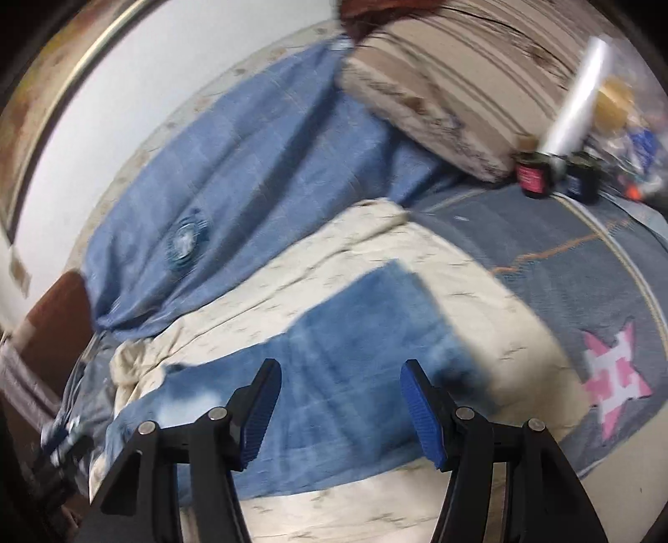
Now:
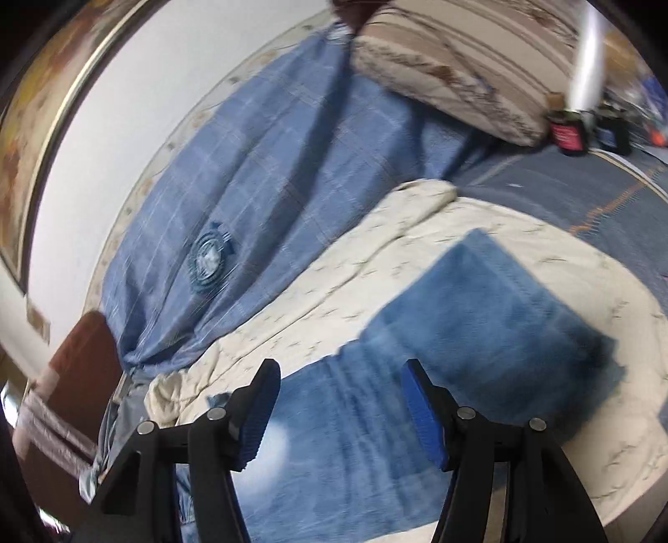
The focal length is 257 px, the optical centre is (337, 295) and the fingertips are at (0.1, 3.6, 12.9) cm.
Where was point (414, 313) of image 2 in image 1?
[331, 321]
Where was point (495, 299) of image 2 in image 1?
[395, 321]
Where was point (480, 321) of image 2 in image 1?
[379, 337]
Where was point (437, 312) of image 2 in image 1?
[348, 324]
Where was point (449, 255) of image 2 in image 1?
[367, 278]
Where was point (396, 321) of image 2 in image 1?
[315, 325]
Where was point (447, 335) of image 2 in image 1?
[351, 344]
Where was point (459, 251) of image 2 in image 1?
[376, 276]
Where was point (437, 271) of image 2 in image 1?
[355, 290]
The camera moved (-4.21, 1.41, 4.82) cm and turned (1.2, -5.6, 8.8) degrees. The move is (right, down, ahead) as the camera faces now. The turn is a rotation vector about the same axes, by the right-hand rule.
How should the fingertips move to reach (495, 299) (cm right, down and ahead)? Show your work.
Same point in image 1: (395, 321)
Lens distortion: too large to triangulate
Depth by eye ≈ 16.3 cm
Right of the camera ≈ 11.6 cm
Down from the camera ≈ 0.3 cm
Offset = (right, down, depth) − fingertips = (11.6, 0.3, 16.3) − (0.1, 3.6, 12.9) = (11.5, -3.3, 3.4) cm
If I closed now, would that point be between the fingertips? no
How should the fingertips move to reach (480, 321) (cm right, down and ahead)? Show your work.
Same point in image 1: (379, 337)
Lens distortion: too large to triangulate
Depth by eye ≈ 16.4 cm
Right of the camera ≈ 10.3 cm
Down from the camera ≈ 1.9 cm
Offset = (right, down, depth) − fingertips = (10.3, 1.9, 16.4) − (0.1, 3.6, 12.9) = (10.2, -1.7, 3.5) cm
If I closed now, would that point be between the fingertips? no
